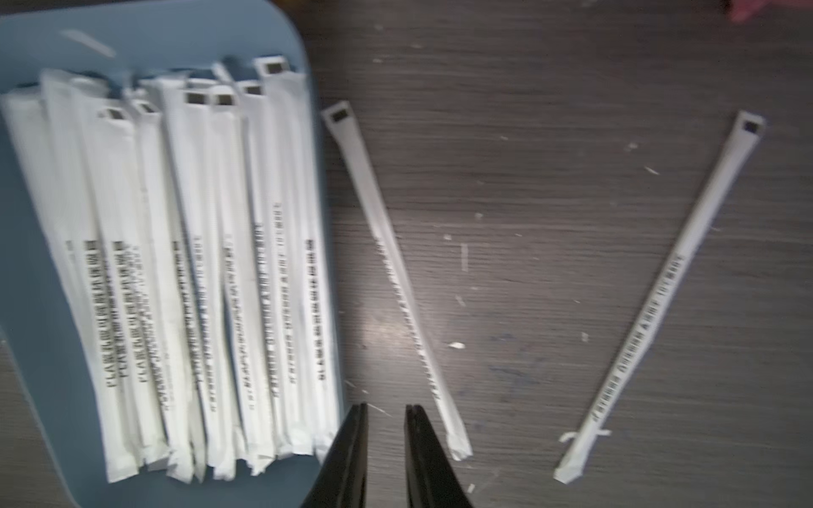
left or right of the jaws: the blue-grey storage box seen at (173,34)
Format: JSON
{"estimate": "left"}
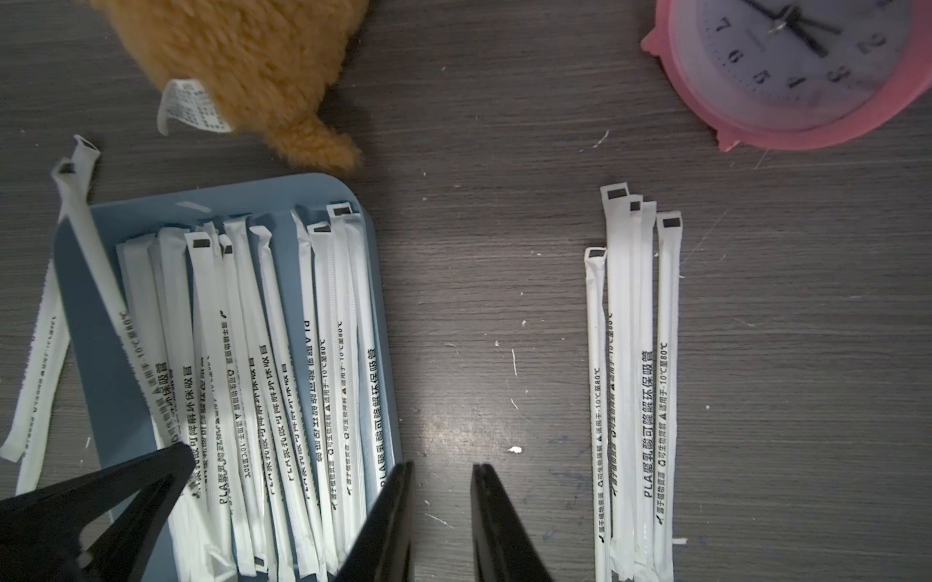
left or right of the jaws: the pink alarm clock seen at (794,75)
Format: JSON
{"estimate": "right"}
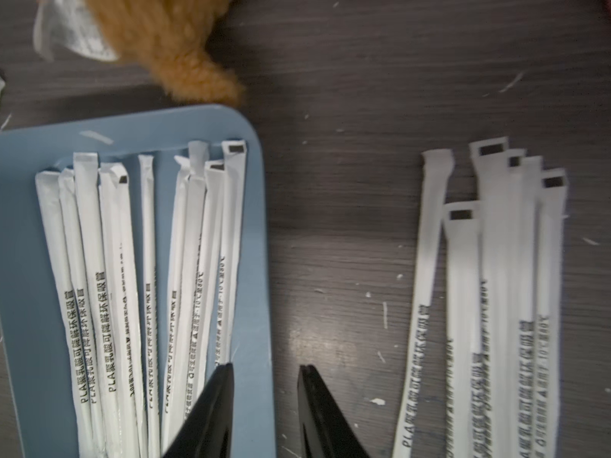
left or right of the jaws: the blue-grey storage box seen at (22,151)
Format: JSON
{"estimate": "left"}
